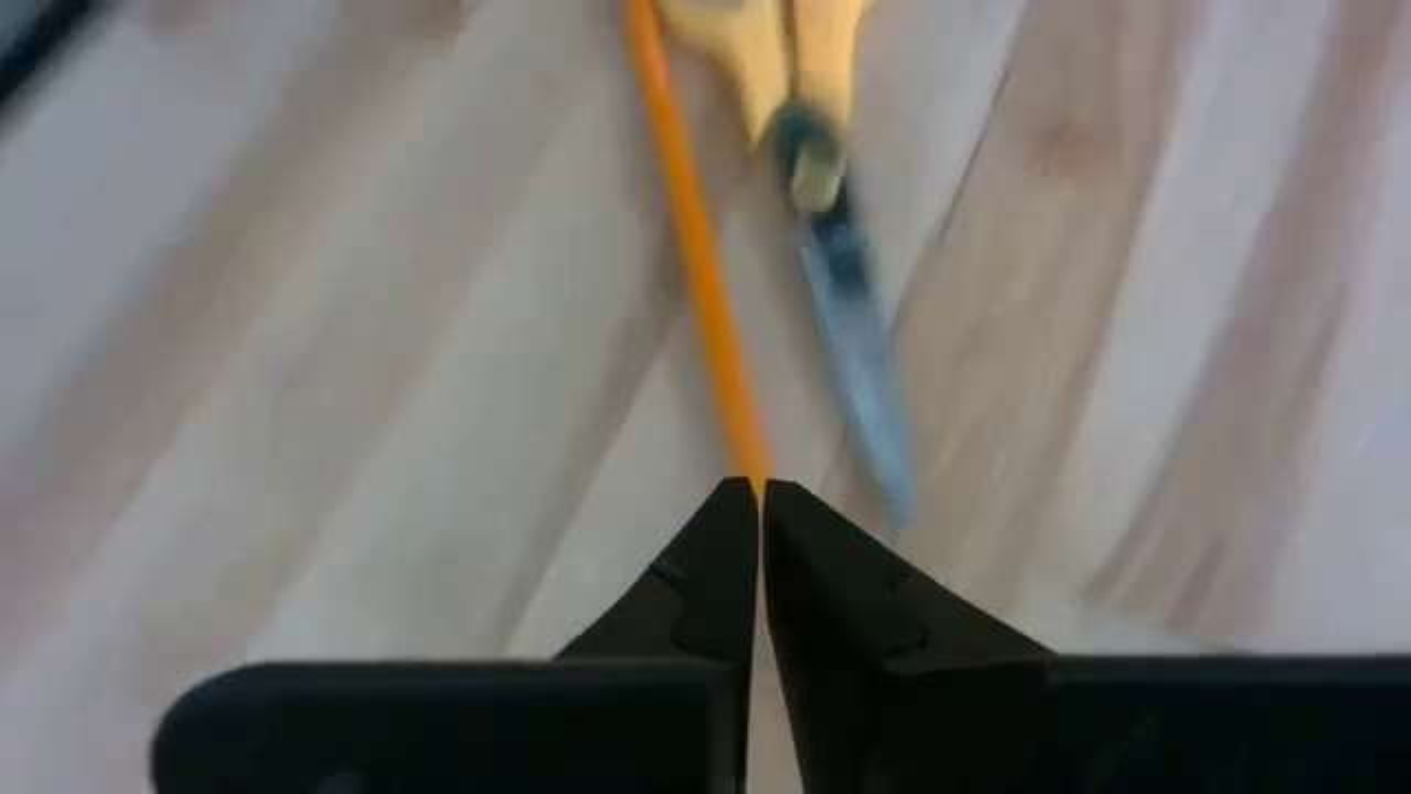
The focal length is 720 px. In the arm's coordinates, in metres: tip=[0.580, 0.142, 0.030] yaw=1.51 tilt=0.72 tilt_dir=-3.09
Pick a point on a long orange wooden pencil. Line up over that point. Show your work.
Long orange wooden pencil: pixel (746, 442)
Where the gripper would land: (773, 548)
Gap right in the picture ≈ -0.005 m
Gap up in the picture ≈ 0.020 m
Picture right, in the arm's axes = (cos(yaw), sin(yaw)) = (cos(1.51), sin(1.51)) = (0.061, 0.998)
Picture up, in the arm's axes = (-sin(yaw), cos(yaw)) = (-0.998, 0.061)
Move = gap right × picture right + gap up × picture up = -0.005 × (0.061, 0.998) + 0.020 × (-0.998, 0.061) = (-0.020, -0.004) m
Target = tip + move = (0.580, 0.142) + (-0.020, -0.004) = (0.560, 0.138) m
Distance to move = √((-0.020)² + (-0.004)²) = 0.02040 m
Lined up before the move (within 0.02 m)? 0.02040 ≥ 0.02, so no
